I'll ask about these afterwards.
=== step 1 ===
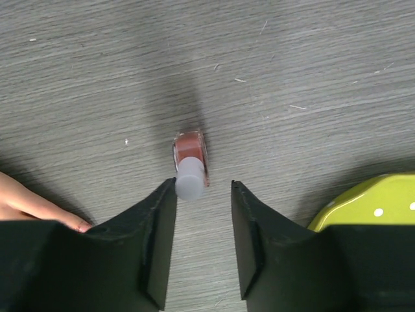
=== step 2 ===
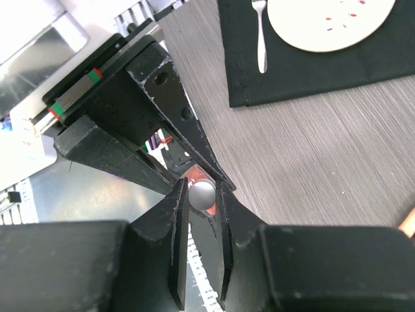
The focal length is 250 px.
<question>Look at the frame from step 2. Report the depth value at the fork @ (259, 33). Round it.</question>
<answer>In camera coordinates, the fork @ (259, 33) has a depth of 49 cm.</answer>
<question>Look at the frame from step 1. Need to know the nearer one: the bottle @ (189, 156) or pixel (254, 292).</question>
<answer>Of the two, the bottle @ (189, 156) and pixel (254, 292), the one nearest the camera is pixel (254, 292).</answer>
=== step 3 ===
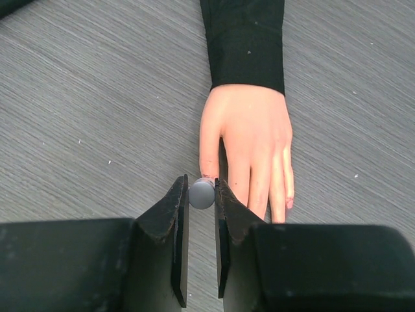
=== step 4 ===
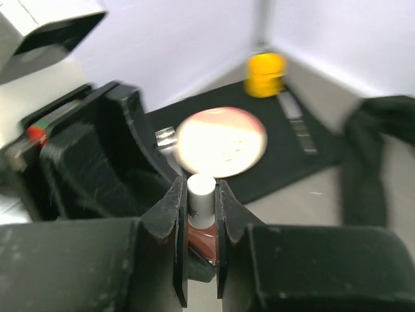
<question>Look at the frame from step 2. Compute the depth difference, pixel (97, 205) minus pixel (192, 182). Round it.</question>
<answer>Pixel (97, 205) is more remote from the camera than pixel (192, 182) by 40 cm.</answer>
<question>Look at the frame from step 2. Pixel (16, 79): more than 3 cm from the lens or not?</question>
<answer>Yes.</answer>
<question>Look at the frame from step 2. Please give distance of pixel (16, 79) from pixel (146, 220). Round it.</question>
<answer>Pixel (146, 220) lies at a distance from pixel (16, 79) of about 6 cm.</answer>
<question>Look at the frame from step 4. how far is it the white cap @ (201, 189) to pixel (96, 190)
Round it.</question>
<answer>The segment joining the white cap @ (201, 189) and pixel (96, 190) has a length of 5 cm.</answer>
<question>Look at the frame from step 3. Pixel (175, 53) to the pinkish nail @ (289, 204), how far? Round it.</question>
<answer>Straight-line distance, pixel (175, 53) to the pinkish nail @ (289, 204): 19 cm.</answer>
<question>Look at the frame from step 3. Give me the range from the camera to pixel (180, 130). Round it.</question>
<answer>Pixel (180, 130) has a depth from the camera of 25 cm.</answer>
